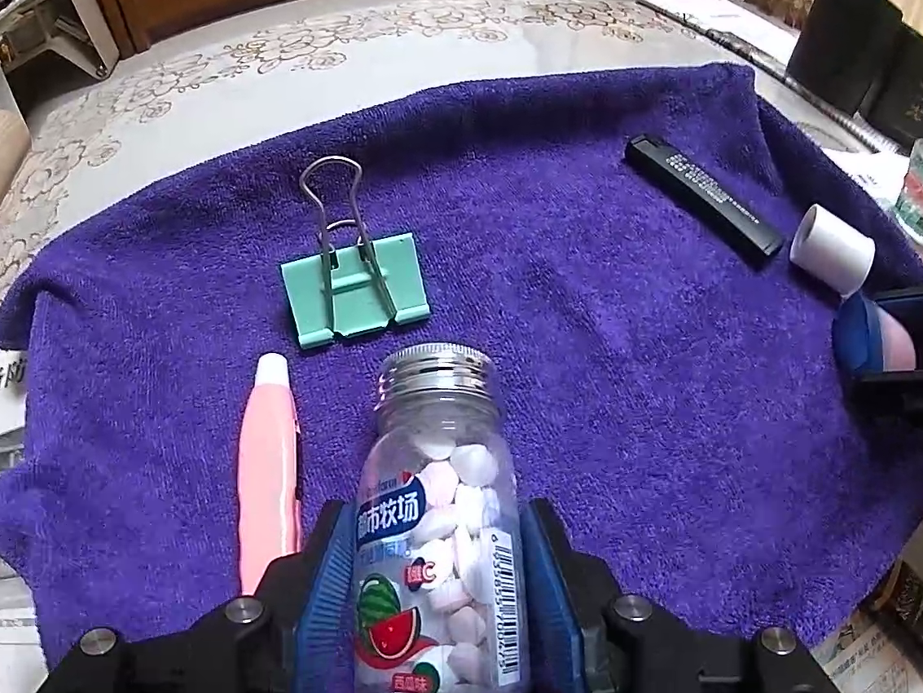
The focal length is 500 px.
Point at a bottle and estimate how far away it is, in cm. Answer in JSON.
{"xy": [437, 540], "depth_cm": 9.0}
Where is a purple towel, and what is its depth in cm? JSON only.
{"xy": [673, 403], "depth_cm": 14.0}
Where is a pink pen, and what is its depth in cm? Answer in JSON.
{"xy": [270, 430], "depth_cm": 12.6}
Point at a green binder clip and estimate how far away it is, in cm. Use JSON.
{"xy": [356, 289], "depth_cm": 14.6}
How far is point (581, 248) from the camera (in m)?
0.169
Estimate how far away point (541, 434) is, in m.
0.136
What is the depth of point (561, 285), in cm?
16.0
